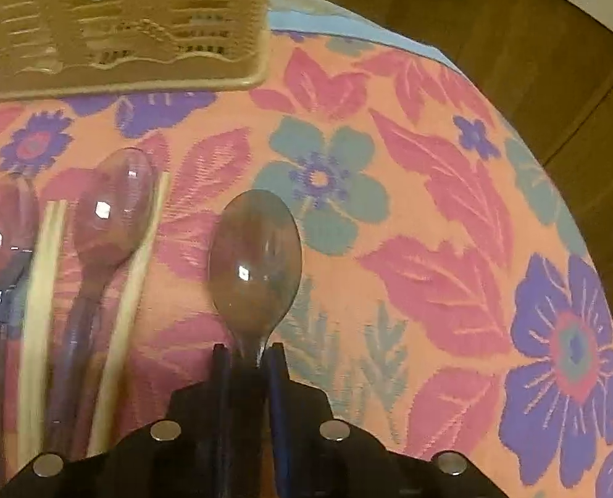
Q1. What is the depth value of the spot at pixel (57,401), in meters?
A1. The spot at pixel (57,401) sits about 0.106 m away.

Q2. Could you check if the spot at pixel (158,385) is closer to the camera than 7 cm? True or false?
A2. False

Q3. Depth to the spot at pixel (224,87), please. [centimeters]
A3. 17.4 cm or so.

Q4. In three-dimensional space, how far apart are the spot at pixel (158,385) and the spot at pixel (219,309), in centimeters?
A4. Approximately 3.5 cm.

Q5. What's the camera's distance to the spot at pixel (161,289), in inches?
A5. Somewhere near 5.2 in.

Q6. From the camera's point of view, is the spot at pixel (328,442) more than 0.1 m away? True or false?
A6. False

